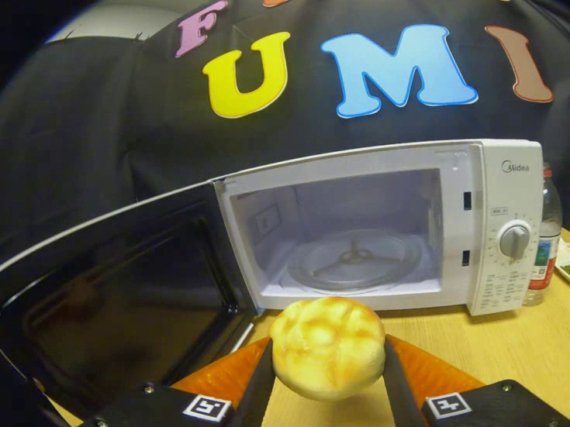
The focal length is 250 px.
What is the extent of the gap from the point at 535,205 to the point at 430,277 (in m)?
0.184

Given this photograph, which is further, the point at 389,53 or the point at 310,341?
the point at 389,53

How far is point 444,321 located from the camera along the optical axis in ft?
0.807

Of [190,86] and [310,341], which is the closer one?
[310,341]

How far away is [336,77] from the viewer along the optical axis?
54.2 centimetres

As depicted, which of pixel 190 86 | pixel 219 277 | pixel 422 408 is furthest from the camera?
pixel 190 86

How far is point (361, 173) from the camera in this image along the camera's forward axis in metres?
0.240

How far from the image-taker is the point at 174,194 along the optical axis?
25.1cm

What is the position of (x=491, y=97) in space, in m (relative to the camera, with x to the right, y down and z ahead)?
(0.443, -0.334, 0.377)

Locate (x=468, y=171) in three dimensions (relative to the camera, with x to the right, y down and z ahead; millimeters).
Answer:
(177, -54, 201)

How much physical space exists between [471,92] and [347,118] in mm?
313

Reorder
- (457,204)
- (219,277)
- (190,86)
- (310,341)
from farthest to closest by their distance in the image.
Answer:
(190,86) > (219,277) > (457,204) > (310,341)

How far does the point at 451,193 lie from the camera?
22.4 cm

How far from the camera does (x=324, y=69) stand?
551 millimetres

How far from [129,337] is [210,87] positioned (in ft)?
2.633

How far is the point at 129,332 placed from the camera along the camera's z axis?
164mm

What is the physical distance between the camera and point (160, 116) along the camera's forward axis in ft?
2.638

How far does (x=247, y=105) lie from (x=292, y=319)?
697 mm

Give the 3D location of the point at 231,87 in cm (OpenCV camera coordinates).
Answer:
(-17.9, -43.8, 67.6)

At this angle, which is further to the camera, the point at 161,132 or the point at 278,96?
the point at 161,132

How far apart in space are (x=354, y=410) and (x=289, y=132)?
0.660 meters

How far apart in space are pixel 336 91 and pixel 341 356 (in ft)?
2.064

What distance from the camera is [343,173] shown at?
24.6cm
